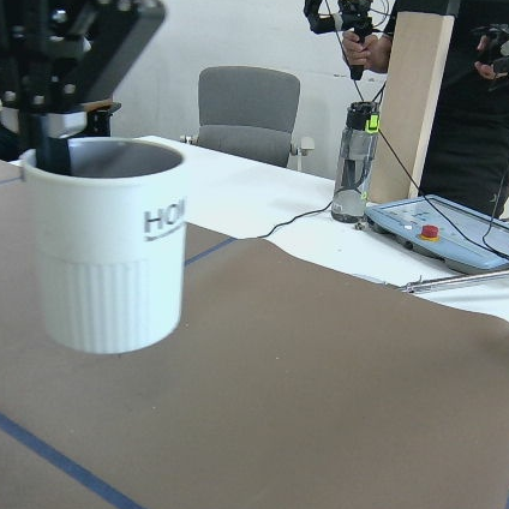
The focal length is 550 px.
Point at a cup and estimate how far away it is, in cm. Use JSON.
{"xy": [97, 307], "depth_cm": 30.0}
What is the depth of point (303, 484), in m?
0.371
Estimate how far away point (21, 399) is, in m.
0.425
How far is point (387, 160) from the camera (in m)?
1.215
